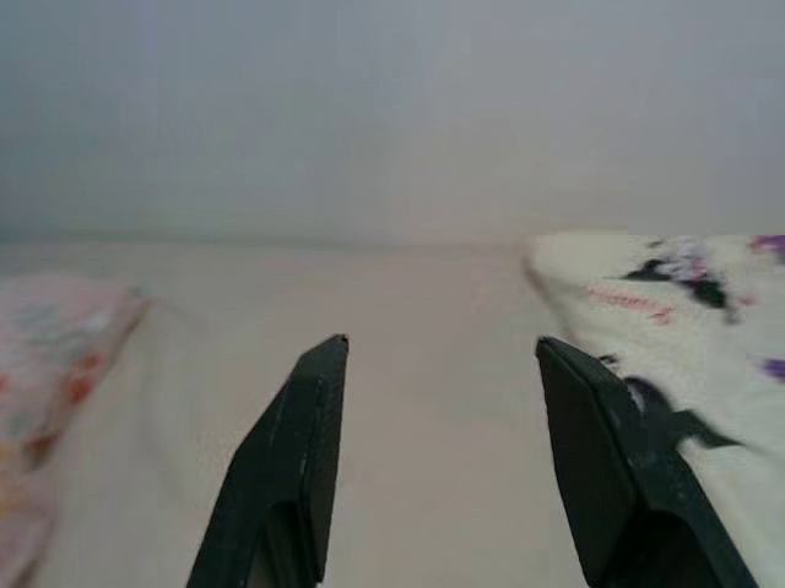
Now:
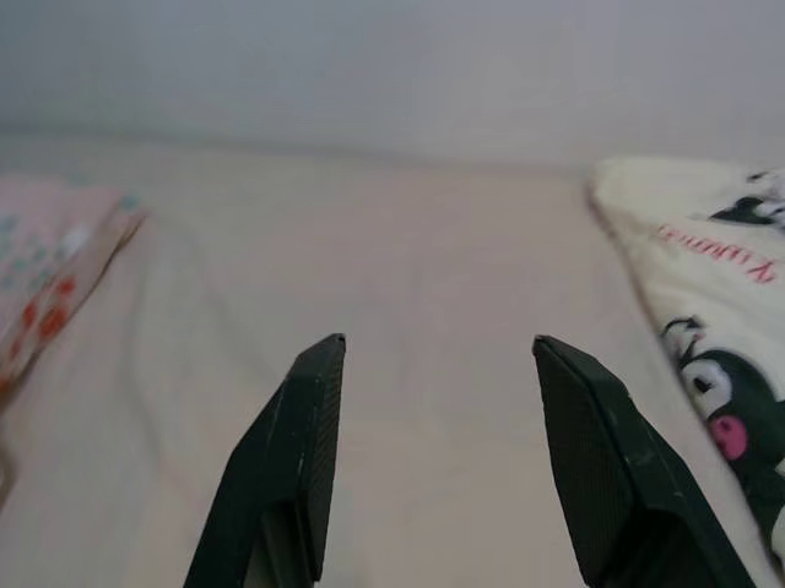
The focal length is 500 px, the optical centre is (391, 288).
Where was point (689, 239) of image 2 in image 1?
[606, 295]
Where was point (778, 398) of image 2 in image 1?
[676, 410]
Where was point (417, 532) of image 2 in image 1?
[399, 536]
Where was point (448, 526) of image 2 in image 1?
[424, 529]
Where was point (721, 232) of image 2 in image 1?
[631, 287]
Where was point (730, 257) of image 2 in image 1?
[637, 307]
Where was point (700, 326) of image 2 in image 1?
[618, 360]
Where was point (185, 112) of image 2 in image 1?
[180, 215]
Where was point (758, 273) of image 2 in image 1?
[659, 318]
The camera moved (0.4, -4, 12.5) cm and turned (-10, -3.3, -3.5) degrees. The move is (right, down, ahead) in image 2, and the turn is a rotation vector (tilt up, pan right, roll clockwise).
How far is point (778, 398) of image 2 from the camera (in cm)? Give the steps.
Same point in image 1: (676, 410)
Lens distortion: small
Without the rotation = (676, 410) rotated by (10, 3.3, 3.5) degrees = (701, 341)
Parallax in x = 701 − 778 = -77 px
Pixels from centre = 701 − 391 = 310 px
Depth = (focal length × move right − pixels from centre × move ahead) ÷ parallax = (500 × 0.4 − 310 × 12.5) ÷ (-77) = (200 − 3875) ÷ (-77) = -3675 ÷ (-77) = 47.7 cm
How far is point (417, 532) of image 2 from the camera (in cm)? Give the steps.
Same point in image 1: (399, 536)
Lens distortion: small
Without the rotation = (399, 536) rotated by (10, 3.3, 3.5) degrees = (415, 436)
Parallax in y = 436 − 532 = -96 px
Pixels from centre = 436 − 288 = 148 px
Depth = (focal length × move down − pixels from centre × move ahead) ÷ parallax = (500 × (-4) − 148 × 12.5) ÷ (-96) = (-2000 − 1850) ÷ (-96) = -3850 ÷ (-96) = 40.1 cm
